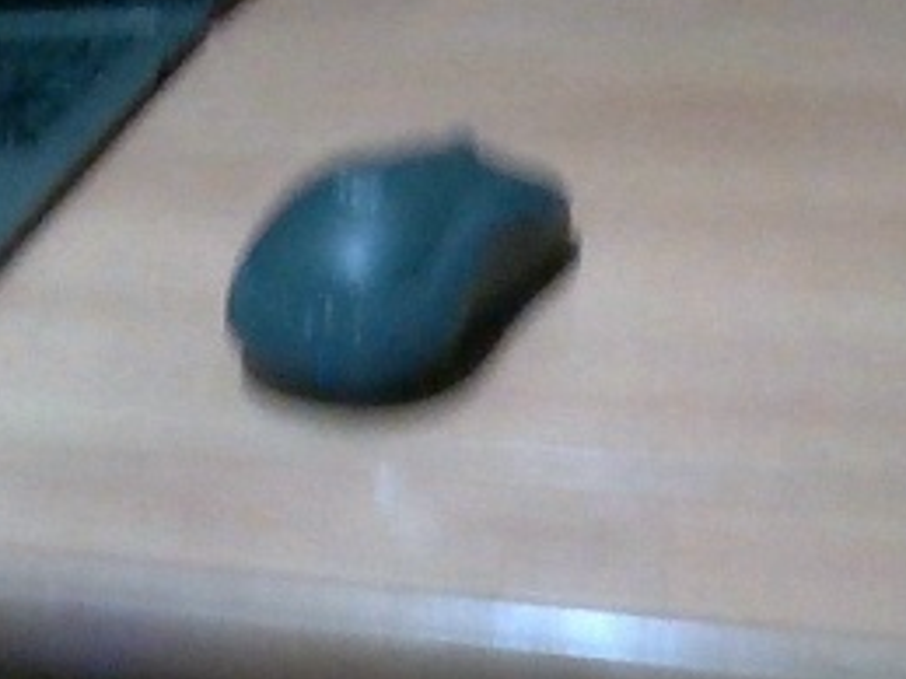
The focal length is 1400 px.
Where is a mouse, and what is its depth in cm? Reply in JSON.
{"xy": [393, 271], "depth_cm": 29.3}
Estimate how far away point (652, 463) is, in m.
0.282
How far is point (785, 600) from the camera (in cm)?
24.8
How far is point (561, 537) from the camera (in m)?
0.267
